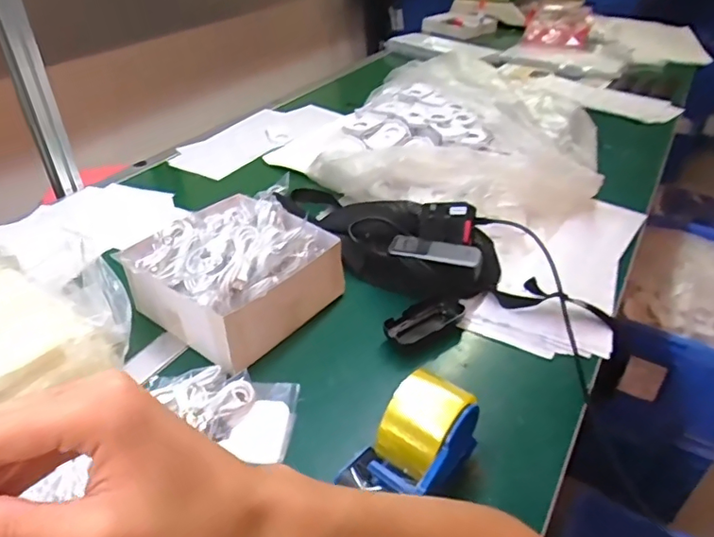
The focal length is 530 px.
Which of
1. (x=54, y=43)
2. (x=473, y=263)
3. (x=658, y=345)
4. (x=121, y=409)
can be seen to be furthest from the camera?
(x=54, y=43)

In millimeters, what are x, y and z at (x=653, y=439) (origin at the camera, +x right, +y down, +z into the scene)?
(693, 399, 1247)

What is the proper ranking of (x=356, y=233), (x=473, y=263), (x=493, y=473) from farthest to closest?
(x=356, y=233)
(x=473, y=263)
(x=493, y=473)

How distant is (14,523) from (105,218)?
2.672ft

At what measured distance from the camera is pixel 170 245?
2.250ft

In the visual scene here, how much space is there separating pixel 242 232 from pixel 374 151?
42.4cm

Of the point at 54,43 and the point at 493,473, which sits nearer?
the point at 493,473

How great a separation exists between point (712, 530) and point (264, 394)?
1519mm

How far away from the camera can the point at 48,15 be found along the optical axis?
206.3 cm

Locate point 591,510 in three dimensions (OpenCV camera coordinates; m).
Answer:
(0.472, 0.486, 1.073)

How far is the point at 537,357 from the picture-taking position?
2.166ft

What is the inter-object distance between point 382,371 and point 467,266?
0.647ft

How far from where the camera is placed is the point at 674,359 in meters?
1.135

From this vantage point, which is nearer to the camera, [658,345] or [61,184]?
[61,184]

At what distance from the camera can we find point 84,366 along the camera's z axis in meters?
0.564

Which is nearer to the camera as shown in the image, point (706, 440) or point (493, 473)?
point (493, 473)

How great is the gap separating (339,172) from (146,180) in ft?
1.272

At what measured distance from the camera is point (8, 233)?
0.895m

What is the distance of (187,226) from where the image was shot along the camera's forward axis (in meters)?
0.721

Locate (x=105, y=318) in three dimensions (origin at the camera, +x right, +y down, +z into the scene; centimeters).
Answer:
(-26.8, 5.3, 56.8)

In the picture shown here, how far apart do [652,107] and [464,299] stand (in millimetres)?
968

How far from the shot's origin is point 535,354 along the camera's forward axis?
66.7 cm

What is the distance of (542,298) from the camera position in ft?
2.286
